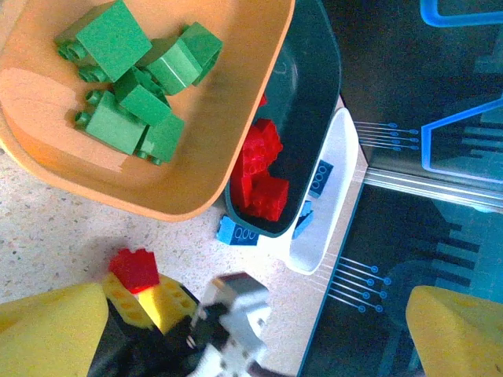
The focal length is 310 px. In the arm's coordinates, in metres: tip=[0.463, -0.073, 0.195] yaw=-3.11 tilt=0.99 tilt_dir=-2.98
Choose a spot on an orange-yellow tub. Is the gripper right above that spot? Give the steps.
Orange-yellow tub: at (174, 197)
Going straight down, the gripper lands at: (15, 186)
Gap right in the picture ≈ 0.084 m
Gap up in the picture ≈ -0.026 m
Picture right, in the arm's axes = (cos(yaw), sin(yaw)) = (cos(-3.11), sin(-3.11)) = (-1.000, -0.032)
Picture up, in the arm's axes = (-sin(yaw), cos(yaw)) = (0.032, -1.000)
Move = gap right × picture right + gap up × picture up = 0.084 × (-1.000, -0.032) + (-0.026) × (0.032, -1.000) = (-0.085, 0.023) m
Goal = tip + move = (0.463, -0.073) + (-0.085, 0.023) = (0.378, -0.050) m
Distance to move = √((-0.085)² + 0.023²) = 0.088 m
Lined up (within 0.02 m)? 0.088 ≥ 0.02, so no
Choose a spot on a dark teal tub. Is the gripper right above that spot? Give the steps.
Dark teal tub: at (310, 103)
Going straight down, the gripper lands at: (15, 186)
Gap right in the picture ≈ 0.338 m
Gap up in the picture ≈ 0.024 m
Picture right, in the arm's axes = (cos(yaw), sin(yaw)) = (cos(-3.11), sin(-3.11)) = (-1.000, -0.032)
Picture up, in the arm's axes = (-sin(yaw), cos(yaw)) = (0.032, -1.000)
Move = gap right × picture right + gap up × picture up = 0.338 × (-1.000, -0.032) + 0.024 × (0.032, -1.000) = (-0.337, -0.035) m
Goal = tip + move = (0.463, -0.073) + (-0.337, -0.035) = (0.126, -0.108) m
Distance to move = √((-0.337)² + (-0.035)²) = 0.339 m
Lined up (within 0.02 m)? 0.339 ≥ 0.02, so no
